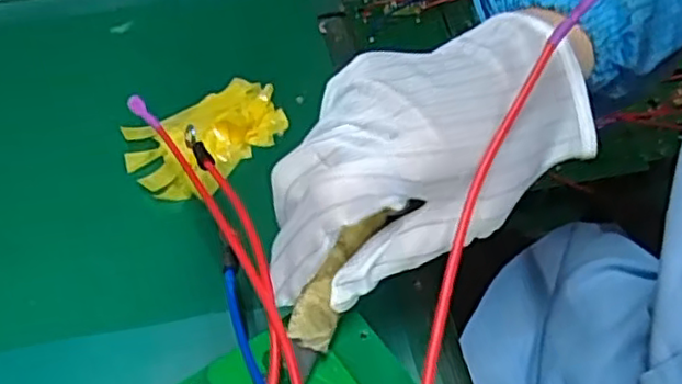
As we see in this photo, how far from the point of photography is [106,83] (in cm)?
46.3

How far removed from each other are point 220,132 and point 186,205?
48 mm

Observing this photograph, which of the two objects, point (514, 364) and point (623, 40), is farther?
point (514, 364)

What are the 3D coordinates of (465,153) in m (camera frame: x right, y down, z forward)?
(0.047, -0.015, 0.275)

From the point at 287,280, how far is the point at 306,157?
0.048 metres

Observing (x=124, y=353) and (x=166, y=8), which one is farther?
(x=166, y=8)

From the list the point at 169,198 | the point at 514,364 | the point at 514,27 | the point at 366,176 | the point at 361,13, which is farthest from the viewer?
the point at 361,13

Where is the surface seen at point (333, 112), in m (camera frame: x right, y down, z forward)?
(-0.003, -0.033, 0.298)

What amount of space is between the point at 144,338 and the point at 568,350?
0.238 meters

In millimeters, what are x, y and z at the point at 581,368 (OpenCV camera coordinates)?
(135, 99, 410)

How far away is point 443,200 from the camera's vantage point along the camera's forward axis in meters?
0.287

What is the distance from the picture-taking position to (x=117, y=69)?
467mm

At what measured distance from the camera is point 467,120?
280 mm

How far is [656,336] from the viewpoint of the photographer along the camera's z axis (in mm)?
291

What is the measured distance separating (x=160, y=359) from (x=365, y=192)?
15.3 cm

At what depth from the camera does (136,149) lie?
422mm

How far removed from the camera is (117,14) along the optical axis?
498 millimetres

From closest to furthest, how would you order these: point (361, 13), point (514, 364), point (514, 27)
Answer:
point (514, 27) < point (514, 364) < point (361, 13)

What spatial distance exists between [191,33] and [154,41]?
25 mm

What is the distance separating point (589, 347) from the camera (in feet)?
1.369

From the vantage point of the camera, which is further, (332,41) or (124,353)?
(332,41)

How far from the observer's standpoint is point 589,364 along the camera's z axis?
16.08 inches

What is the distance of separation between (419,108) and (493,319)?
9.51 inches
